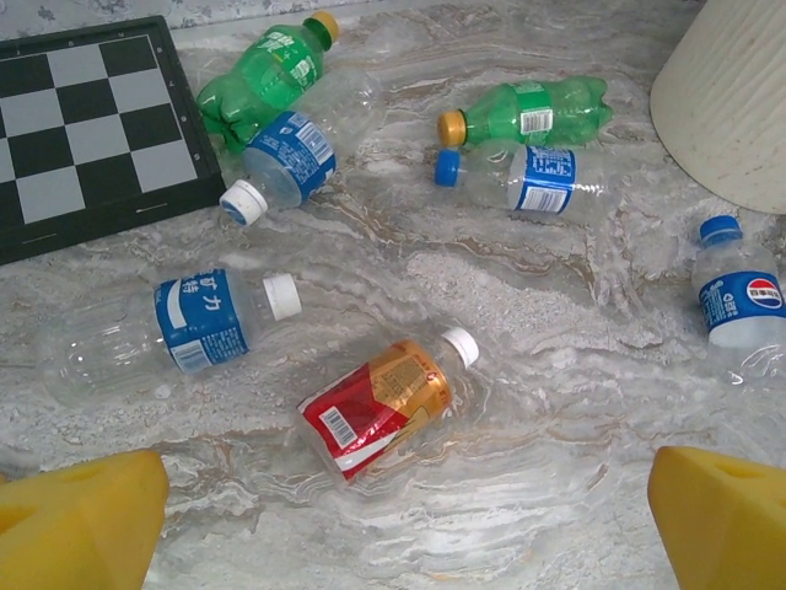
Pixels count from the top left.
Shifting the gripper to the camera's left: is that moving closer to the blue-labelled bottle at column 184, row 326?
yes
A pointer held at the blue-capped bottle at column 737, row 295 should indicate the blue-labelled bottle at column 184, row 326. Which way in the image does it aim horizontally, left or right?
left
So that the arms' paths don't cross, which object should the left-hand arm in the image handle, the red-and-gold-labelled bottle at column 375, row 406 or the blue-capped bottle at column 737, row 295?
the red-and-gold-labelled bottle
